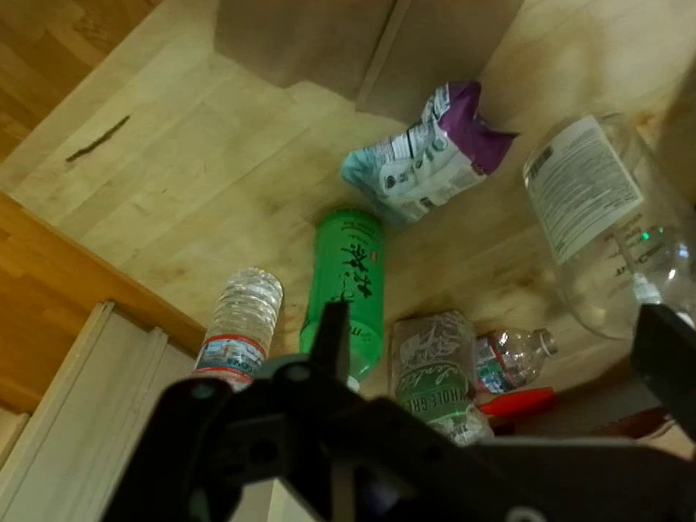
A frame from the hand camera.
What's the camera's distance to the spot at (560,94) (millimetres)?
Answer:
417 mm
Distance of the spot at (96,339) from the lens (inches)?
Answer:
75.0 in
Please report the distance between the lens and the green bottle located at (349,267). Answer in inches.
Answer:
17.1 in
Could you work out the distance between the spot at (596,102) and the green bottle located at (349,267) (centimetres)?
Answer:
24.1 cm
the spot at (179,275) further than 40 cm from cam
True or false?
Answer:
true
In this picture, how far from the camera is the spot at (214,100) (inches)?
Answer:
17.6 in
